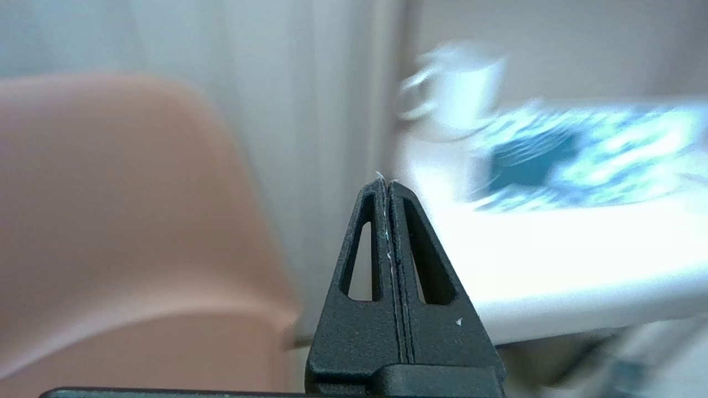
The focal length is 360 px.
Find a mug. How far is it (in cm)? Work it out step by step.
Pixel: (458, 76)
Endpoints: (408, 78), (495, 100)
Apparent size = sqrt((495 - 408)**2 + (100 - 78)**2) = 90 px
Real size ~ 11.1 cm
Depth = focal length * real size / apparent size = 360 * 11.1 / 90 = 44.4 cm
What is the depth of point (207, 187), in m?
0.563
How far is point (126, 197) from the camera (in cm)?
55.1
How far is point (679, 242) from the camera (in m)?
0.329
